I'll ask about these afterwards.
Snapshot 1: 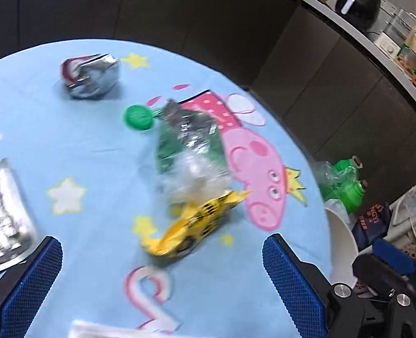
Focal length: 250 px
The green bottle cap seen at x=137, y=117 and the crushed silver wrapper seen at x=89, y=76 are 8.2 cm apart.
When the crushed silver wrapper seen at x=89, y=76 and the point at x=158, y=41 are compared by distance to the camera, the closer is the crushed silver wrapper seen at x=89, y=76.
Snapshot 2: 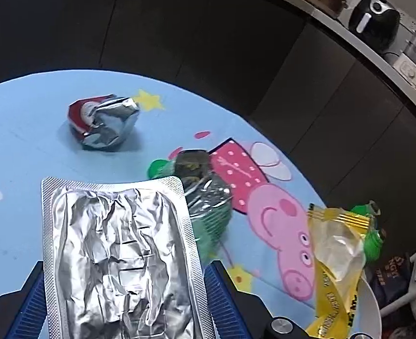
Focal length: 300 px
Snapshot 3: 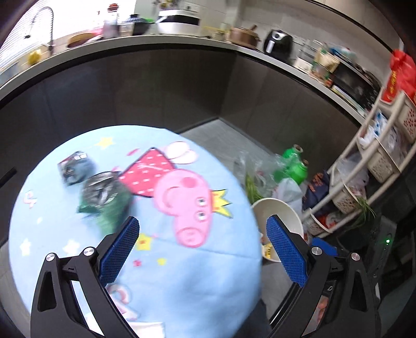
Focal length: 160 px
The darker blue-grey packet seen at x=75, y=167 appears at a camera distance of 24.0 cm.
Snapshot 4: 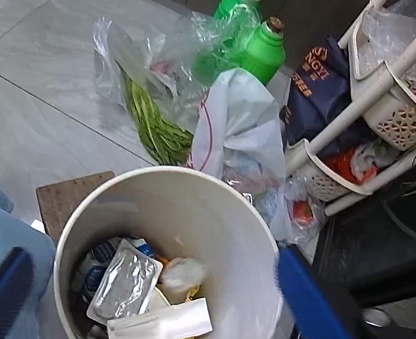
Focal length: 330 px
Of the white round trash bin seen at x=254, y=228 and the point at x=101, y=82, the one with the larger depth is the point at x=101, y=82.
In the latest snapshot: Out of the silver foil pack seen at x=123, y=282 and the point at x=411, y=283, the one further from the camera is the point at x=411, y=283.
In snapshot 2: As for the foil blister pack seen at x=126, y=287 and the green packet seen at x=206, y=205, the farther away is the green packet.
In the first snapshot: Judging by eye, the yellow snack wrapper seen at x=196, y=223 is 20.6 cm from the camera.
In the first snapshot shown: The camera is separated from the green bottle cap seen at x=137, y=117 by 29.0 cm.
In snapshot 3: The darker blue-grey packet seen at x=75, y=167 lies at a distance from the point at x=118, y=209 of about 14.2 cm.
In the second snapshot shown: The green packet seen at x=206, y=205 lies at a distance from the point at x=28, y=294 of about 18.9 cm.
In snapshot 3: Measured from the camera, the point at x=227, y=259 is 23.1 cm away.
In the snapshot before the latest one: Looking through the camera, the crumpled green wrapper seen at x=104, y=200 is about 20.8 cm away.
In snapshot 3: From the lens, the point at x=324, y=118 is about 86.4 cm away.
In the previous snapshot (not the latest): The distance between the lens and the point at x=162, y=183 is 30.2 cm.
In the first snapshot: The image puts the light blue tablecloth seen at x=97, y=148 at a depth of 25.1 cm.
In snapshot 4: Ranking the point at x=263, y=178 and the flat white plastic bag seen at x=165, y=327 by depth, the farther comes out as the point at x=263, y=178.
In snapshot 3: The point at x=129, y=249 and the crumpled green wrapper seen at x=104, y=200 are 15.7 cm apart.
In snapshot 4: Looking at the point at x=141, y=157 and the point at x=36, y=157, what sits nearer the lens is the point at x=36, y=157.
